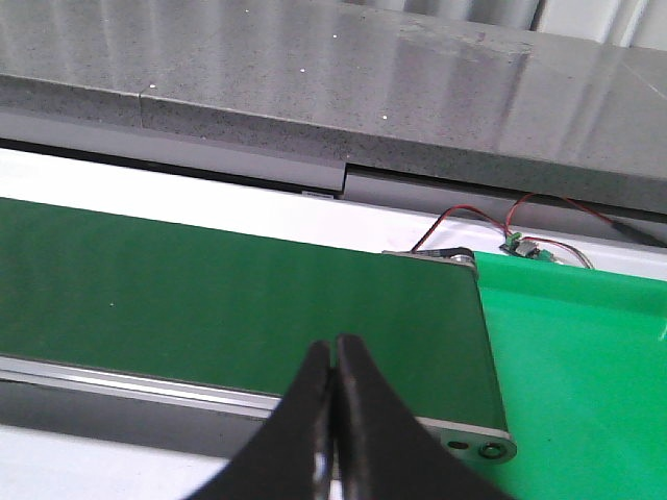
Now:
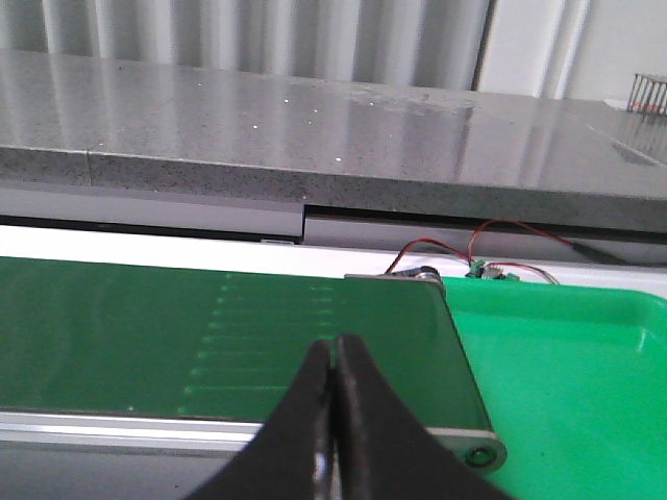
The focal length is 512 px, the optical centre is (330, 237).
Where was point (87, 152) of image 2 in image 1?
[139, 95]
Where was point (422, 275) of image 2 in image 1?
[457, 257]
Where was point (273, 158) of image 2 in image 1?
[319, 113]
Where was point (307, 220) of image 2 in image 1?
[349, 176]
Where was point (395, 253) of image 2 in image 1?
[434, 217]
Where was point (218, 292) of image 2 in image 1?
[263, 260]
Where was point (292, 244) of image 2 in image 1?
[332, 198]
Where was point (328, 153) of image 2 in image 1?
[375, 109]
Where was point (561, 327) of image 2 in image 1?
[587, 310]
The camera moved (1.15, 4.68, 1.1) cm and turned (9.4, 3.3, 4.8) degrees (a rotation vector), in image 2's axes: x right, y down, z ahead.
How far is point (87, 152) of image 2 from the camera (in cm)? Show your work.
In image 1: (139, 95)
Lens distortion: small
With the camera's turn undone = (139, 95) rotated by (-9.4, -3.3, -4.8) degrees = (103, 197)
Shift in y = 197 − 152 = 45 px
Pixels from centre = 197 − 237 = -40 px
Depth = (focal length × move down − pixels from centre × move ahead) / shift = (512 × 4.68 − (-40) × 1.1) / 45 = (2396.16 − (-44)) / 45 = 2440.16 / 45 = 54.2 cm
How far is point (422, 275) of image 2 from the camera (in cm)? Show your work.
In image 1: (457, 257)
Lens distortion: small
With the camera's turn undone = (457, 257) rotated by (-9.4, -3.3, -4.8) degrees = (433, 332)
Shift in y = 332 − 275 = 57 px
Pixels from centre = 332 − 237 = 95 px
Depth = (focal length × move down − pixels from centre × move ahead) / shift = (512 × 4.68 − 95 × 1.1) / 57 = (2396.16 − 104.5) / 57 = 2291.66 / 57 = 40.2 cm
